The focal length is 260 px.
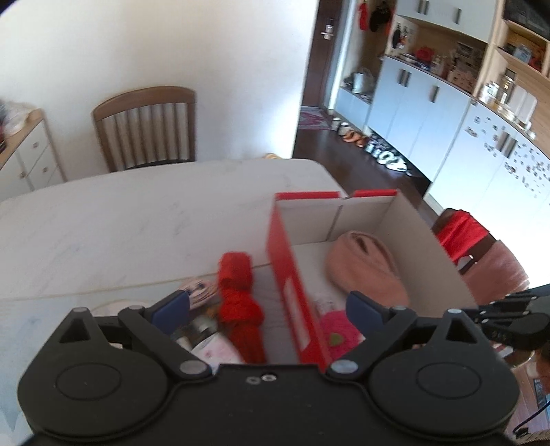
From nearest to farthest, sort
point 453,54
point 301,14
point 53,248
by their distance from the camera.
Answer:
point 53,248 → point 301,14 → point 453,54

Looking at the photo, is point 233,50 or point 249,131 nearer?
point 233,50

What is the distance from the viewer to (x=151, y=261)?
1.161 feet

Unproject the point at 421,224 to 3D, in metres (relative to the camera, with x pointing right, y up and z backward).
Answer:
(0.216, 0.012, -0.324)

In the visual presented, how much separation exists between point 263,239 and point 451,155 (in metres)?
1.81

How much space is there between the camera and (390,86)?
6.097ft

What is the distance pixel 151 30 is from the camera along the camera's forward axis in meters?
0.70

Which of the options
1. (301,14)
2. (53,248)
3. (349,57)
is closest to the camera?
(53,248)

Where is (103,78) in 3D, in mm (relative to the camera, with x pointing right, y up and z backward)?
(-714, 661, -762)

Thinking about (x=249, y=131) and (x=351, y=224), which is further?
(x=249, y=131)

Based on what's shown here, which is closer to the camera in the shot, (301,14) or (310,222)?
(310,222)

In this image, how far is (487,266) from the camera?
433mm

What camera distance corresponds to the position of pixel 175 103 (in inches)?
36.17

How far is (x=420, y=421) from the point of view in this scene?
0.03 meters

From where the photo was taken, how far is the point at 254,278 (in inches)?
14.13

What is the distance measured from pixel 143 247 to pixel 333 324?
0.986 ft

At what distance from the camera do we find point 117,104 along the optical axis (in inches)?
31.28

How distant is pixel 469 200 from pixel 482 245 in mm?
1343

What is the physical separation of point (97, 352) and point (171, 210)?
0.40m

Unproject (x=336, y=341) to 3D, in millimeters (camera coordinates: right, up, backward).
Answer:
(63, -106, -229)

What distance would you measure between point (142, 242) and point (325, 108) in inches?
118.81

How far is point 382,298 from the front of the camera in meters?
0.31

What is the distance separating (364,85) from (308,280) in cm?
272.1
